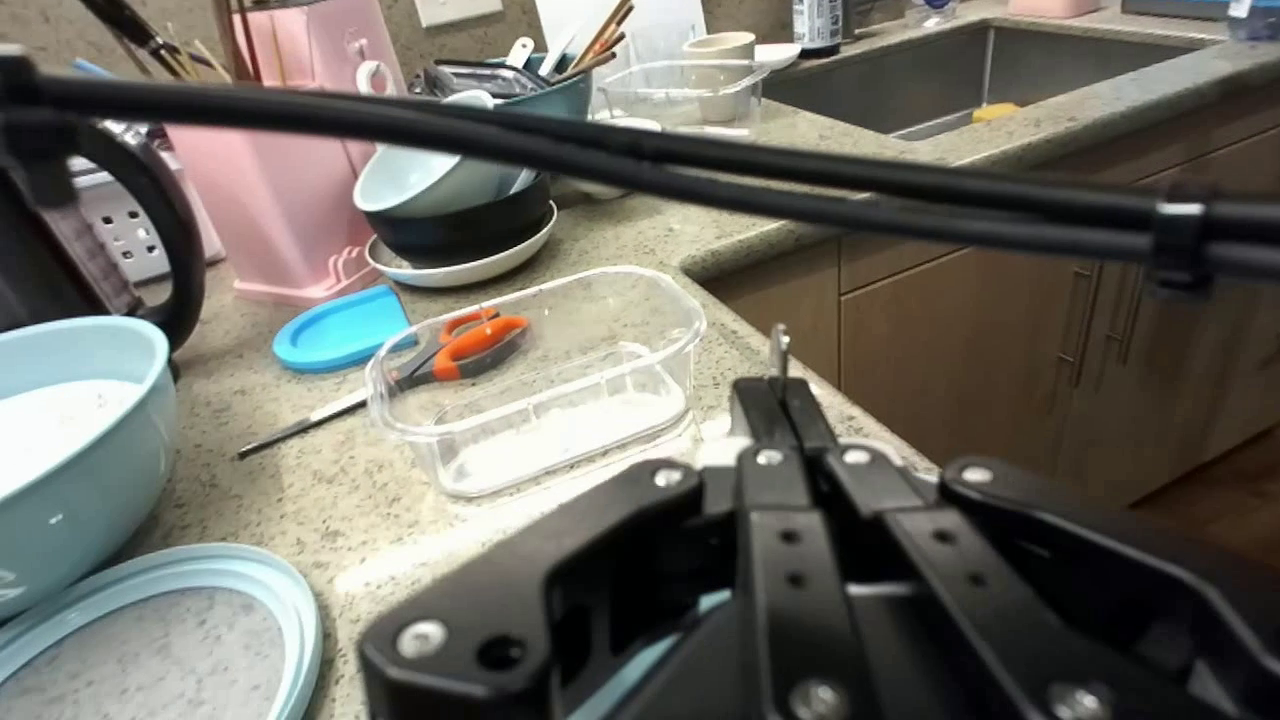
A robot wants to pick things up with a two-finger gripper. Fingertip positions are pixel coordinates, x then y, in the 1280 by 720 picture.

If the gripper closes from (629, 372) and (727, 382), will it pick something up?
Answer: Yes

